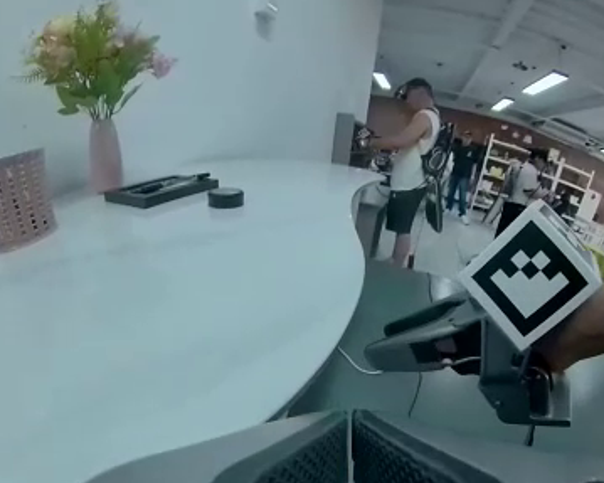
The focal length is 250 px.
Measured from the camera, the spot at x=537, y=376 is 11.4cm away.
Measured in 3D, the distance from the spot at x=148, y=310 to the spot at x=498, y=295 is 21.3cm.
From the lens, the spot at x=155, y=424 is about 8.2cm away.
